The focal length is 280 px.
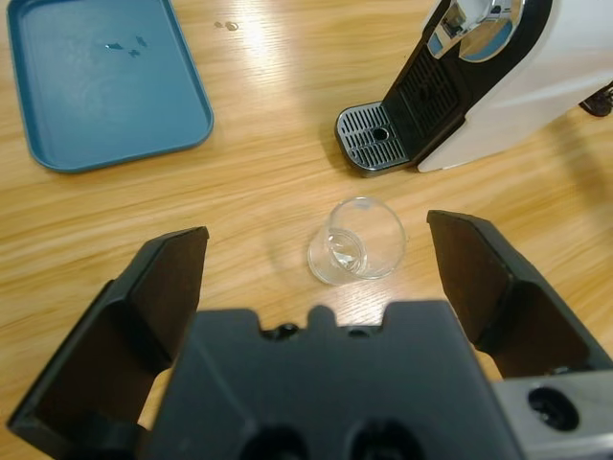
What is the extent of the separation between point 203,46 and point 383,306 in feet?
1.207

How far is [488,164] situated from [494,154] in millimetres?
22

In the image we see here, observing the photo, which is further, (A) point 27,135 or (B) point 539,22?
(A) point 27,135

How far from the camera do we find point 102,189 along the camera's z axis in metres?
0.271

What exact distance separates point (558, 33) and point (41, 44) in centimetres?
47.1

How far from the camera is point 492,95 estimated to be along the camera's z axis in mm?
230

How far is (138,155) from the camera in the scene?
0.910 feet

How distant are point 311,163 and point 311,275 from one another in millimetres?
132

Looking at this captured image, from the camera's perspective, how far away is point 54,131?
0.270 m

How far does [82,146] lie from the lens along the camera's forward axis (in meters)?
0.274

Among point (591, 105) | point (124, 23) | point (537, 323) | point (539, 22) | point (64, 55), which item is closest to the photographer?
point (537, 323)

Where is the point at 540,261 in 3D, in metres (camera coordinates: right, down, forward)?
(0.307, 0.017, 0.381)

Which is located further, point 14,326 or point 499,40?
point 14,326

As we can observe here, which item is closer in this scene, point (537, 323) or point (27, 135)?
point (537, 323)

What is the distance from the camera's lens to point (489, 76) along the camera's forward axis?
22.3 centimetres

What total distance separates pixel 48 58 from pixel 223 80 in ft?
0.587

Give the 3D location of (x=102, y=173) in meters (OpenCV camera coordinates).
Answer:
(-0.205, -0.072, 0.274)

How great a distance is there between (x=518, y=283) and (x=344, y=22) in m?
0.462

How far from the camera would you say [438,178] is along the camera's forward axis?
0.373 m

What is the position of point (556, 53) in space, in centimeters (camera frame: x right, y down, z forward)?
(17.5, -14.0, 19.7)

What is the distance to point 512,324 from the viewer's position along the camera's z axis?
7.7cm

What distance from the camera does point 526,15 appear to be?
0.185m

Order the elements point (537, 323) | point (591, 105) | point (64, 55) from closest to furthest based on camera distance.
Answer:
point (537, 323) → point (64, 55) → point (591, 105)
